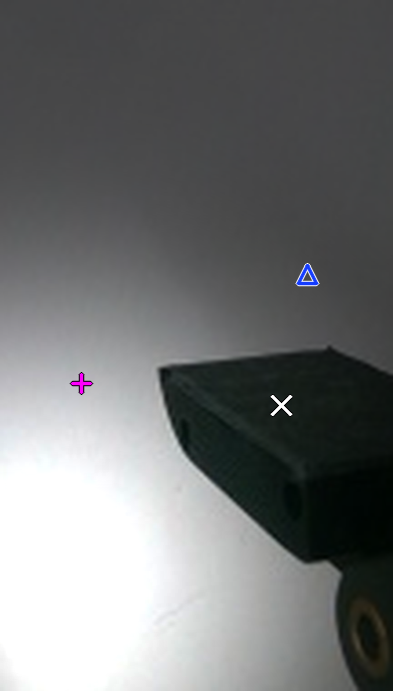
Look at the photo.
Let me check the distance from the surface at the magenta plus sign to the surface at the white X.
9.8 centimetres
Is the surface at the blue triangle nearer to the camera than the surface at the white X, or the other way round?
the surface at the white X
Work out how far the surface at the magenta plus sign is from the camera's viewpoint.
18.5 centimetres
